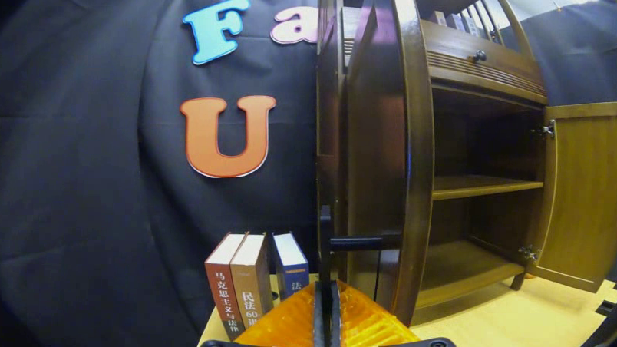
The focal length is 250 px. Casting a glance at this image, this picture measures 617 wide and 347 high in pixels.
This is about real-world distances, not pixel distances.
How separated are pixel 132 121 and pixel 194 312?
0.778 metres

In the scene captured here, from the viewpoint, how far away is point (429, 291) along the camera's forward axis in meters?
0.436

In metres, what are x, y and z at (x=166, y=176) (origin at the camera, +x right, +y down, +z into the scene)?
(-0.440, 0.011, 0.672)

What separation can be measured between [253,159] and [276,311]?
677 millimetres

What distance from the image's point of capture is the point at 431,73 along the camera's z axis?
331 millimetres

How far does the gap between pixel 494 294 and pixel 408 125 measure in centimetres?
70.1

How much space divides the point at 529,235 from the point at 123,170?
3.514ft

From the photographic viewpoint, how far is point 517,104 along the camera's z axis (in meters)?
0.365

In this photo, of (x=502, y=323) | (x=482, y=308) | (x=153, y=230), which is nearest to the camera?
(x=502, y=323)

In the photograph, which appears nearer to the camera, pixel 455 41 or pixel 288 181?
pixel 455 41

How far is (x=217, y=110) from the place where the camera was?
71.0cm

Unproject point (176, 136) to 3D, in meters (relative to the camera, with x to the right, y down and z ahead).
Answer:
(-0.408, -0.129, 0.673)

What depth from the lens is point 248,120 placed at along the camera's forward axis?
736mm

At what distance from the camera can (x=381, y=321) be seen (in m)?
0.082

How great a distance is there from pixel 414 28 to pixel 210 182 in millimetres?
723

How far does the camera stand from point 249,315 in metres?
0.325

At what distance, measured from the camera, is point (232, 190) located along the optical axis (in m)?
0.742

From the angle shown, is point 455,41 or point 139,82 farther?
point 139,82

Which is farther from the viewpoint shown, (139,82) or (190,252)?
(190,252)

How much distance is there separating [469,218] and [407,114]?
0.797m

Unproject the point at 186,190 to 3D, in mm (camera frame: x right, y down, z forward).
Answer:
(-380, 60, 698)

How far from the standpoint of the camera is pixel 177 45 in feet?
2.092

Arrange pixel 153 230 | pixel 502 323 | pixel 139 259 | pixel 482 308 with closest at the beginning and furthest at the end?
pixel 502 323
pixel 482 308
pixel 139 259
pixel 153 230
